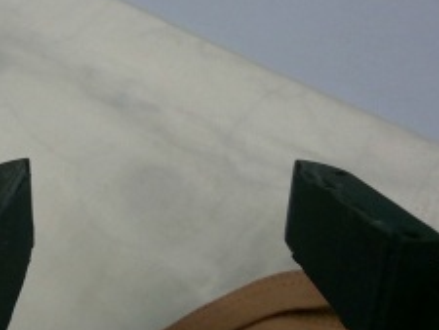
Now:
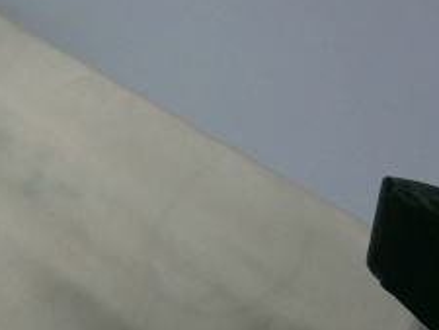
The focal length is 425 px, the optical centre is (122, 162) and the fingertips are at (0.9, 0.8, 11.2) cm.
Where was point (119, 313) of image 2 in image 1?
[204, 185]
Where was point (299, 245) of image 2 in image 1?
[358, 147]
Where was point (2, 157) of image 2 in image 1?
[92, 82]
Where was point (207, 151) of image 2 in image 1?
[272, 81]
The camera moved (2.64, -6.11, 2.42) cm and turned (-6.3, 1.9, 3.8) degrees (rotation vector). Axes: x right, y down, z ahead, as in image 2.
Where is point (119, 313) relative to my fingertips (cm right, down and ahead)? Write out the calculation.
Match in image 1: (204, 185)
Lens distortion: small
Corrected for the turn = (204, 185) rotated by (6.3, -1.9, -3.8) degrees = (189, 133)
Parallax in y = 133 - 313 = -180 px
Pixels from centre = 133 - 162 = -29 px
Depth = (focal length * move down - pixels from centre * move ahead) / parallax = (425 * (-6.11) - (-29) * 2.42) / (-180) = (-2596.75 - (-70.18)) / (-180) = -2526.57 / (-180) = 14.0 cm
Right of the camera = (x - centre x) * depth / focal length = (119 - 122) * 14.0 / 425 = -0.1 cm
Down from the camera = (y - centre y) * depth / focal length = (313 - 162) * 14.0 / 425 = 5.0 cm
Offset = (right, down, depth) - fingertips = (-0.1, 5.0, 14.0) - (0.9, 0.8, 11.2) = (-1.0, 4.2, 2.8) cm
Between the fingers? no
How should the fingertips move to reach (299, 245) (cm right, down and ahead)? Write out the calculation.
Match in image 1: (358, 147)
Lens distortion: small
Corrected for the turn = (358, 147) rotated by (6.3, -1.9, -3.8) degrees = (340, 85)
Parallax in y = 85 - 245 = -160 px
Pixels from centre = 85 - 162 = -77 px
Depth = (focal length * move down - pixels from centre * move ahead) / parallax = (425 * (-6.11) - (-77) * 2.42) / (-160) = (-2596.75 - (-186.34)) / (-160) = -2410.41 / (-160) = 15.1 cm
Right of the camera = (x - centre x) * depth / focal length = (299 - 122) * 15.1 / 425 = 6.3 cm
Down from the camera = (y - centre y) * depth / focal length = (245 - 162) * 15.1 / 425 = 2.9 cm
Offset = (right, down, depth) - fingertips = (6.3, 2.9, 15.1) - (0.9, 0.8, 11.2) = (5.4, 2.1, 3.9) cm
Between the fingers? no
